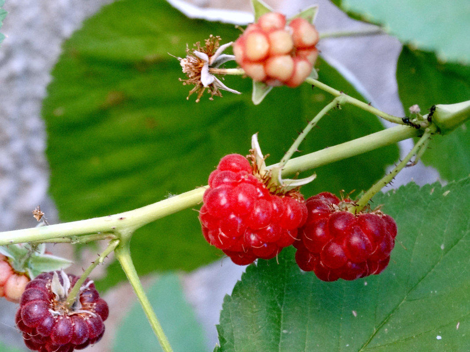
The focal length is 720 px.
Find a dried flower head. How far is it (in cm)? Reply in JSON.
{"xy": [205, 67], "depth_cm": 10.0}
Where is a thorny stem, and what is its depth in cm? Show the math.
Location: (354, 101)
Edge pixels: (305, 80), (403, 124)
Size in pixels = sqrt((403 - 305)^2 + (124 - 80)^2) = 107 px
Real size ≈ 1.4 cm
Depth = focal length * real size / size in pixels = 720 * 1.4 / 107 = 9.4 cm
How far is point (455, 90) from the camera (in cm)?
12.7
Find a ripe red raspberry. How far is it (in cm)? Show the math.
Location: (248, 212)
Edge pixels: (210, 175), (286, 246)
Size in pixels = sqrt((286 - 210)^2 + (246 - 175)^2) = 104 px
Real size ≈ 1.4 cm
Depth = focal length * real size / size in pixels = 720 * 1.4 / 104 = 9.7 cm
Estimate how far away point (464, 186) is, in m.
0.110
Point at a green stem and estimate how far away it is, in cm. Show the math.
Location: (347, 150)
Edge pixels: (269, 168), (420, 130)
Size in pixels = sqrt((420 - 269)^2 + (168 - 130)^2) = 156 px
Real size ≈ 2.2 cm
Depth = focal length * real size / size in pixels = 720 * 2.2 / 156 = 10.2 cm
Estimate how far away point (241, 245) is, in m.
0.095
